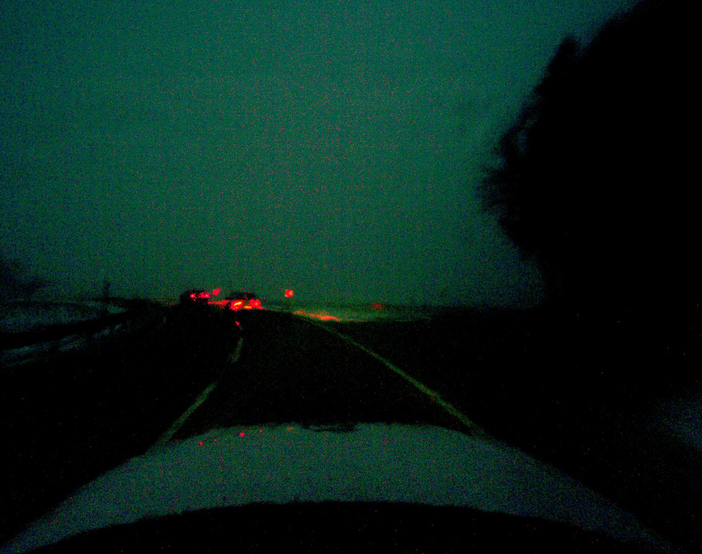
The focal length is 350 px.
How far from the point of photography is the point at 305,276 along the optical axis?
25.0 meters

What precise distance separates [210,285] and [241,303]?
62.1 feet

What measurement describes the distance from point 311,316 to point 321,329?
628 cm

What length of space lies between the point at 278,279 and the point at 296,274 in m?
1.35

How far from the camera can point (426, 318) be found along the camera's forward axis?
2256cm

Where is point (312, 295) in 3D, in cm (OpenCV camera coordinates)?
(-276, 129, 2505)

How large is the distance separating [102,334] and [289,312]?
39.5 ft

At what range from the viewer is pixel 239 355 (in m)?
8.66

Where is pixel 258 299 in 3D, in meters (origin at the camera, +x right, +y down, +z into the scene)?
(-5.73, 1.37, 21.46)

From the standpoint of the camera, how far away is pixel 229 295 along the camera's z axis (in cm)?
3415

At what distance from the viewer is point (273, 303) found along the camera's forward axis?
24.7m

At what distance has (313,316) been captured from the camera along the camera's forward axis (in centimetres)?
1962

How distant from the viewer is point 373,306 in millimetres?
22254

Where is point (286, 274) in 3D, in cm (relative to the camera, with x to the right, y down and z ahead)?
(-461, -18, 2489)

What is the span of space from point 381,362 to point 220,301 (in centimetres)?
3425

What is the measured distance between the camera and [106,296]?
10.9 metres

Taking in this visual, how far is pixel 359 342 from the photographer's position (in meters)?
10.3
